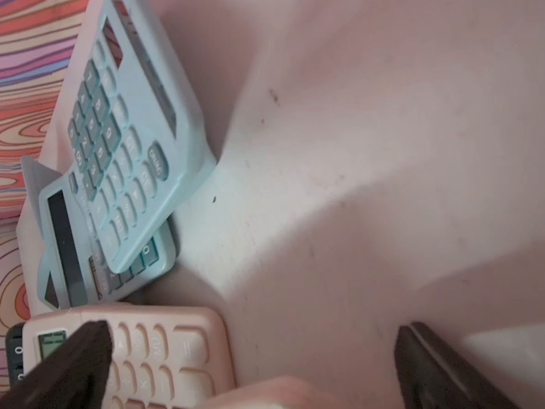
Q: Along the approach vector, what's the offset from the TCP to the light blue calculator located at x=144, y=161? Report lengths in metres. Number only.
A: 0.084
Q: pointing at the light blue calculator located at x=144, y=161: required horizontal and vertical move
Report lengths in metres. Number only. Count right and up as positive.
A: [-0.062, 0.017]
